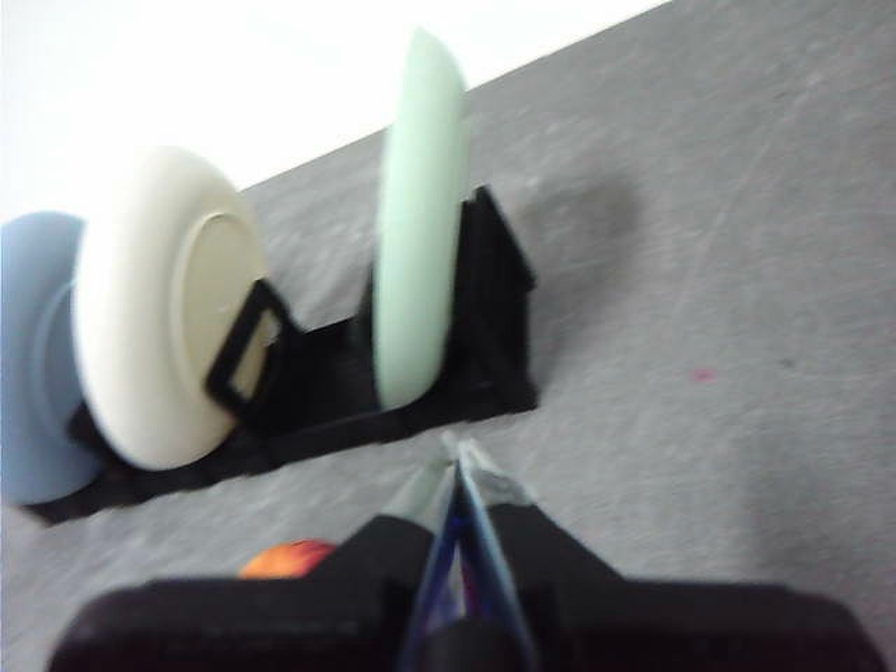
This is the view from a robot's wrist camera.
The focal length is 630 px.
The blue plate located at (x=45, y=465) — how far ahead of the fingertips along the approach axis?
~8.9 inches
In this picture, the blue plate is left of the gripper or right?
left
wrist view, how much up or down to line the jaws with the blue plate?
down: 5.9 inches
